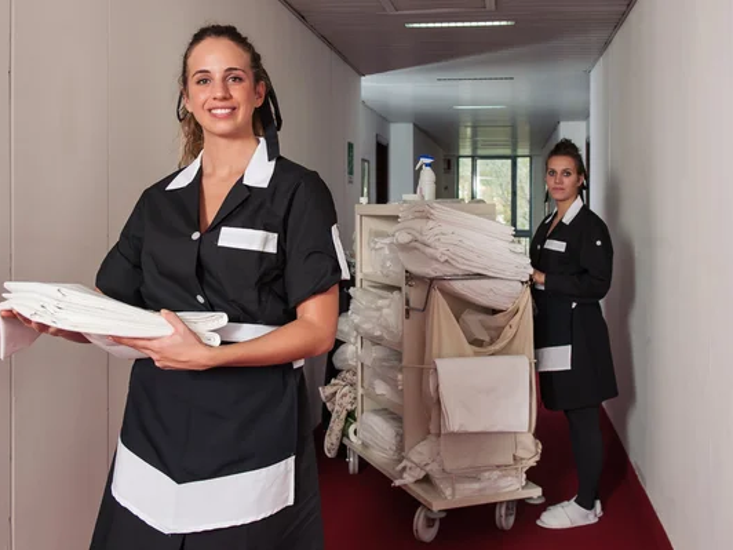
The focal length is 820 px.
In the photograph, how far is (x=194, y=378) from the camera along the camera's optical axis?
56.2 inches

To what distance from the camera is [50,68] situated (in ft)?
6.51

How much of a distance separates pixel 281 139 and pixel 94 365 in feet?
6.44

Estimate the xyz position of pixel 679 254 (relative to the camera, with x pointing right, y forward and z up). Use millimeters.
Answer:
(1017, 2650, 67)

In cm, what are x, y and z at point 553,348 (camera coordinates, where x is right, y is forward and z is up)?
(72, 316, -28)

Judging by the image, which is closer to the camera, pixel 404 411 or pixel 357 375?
pixel 404 411

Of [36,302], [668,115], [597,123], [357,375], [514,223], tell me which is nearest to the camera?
[36,302]

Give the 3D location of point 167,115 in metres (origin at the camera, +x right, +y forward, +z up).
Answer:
(-0.64, 2.66, 0.52)

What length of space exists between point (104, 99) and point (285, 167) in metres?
0.98

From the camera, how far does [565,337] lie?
124 inches

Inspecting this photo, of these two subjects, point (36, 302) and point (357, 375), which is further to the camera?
point (357, 375)

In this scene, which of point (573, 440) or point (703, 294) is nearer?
point (703, 294)

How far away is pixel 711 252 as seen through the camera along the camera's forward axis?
7.29ft

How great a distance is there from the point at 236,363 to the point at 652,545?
2.27 metres

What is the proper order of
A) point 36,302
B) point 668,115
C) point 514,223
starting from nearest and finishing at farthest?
point 36,302 → point 668,115 → point 514,223

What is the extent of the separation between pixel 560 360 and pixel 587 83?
14.0ft

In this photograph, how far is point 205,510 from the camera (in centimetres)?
139

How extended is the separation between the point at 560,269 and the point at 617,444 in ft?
4.95

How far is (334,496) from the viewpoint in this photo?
140 inches

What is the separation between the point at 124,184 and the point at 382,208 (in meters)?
1.34

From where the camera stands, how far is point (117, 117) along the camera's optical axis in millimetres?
2327

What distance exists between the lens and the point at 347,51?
207 inches

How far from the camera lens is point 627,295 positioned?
3.85 meters
